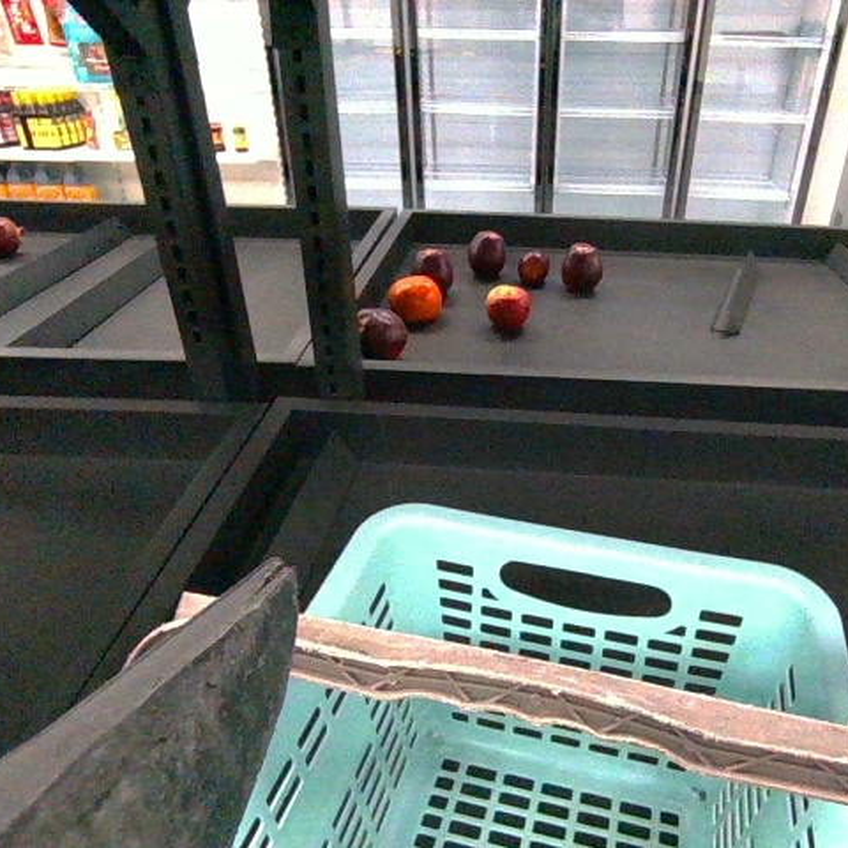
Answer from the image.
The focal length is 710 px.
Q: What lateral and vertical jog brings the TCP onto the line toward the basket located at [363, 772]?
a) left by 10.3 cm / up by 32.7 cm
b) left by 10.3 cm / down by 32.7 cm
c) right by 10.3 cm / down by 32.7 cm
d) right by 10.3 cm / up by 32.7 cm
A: b)
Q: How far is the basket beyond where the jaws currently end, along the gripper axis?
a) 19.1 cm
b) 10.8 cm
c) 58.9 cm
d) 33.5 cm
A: a)
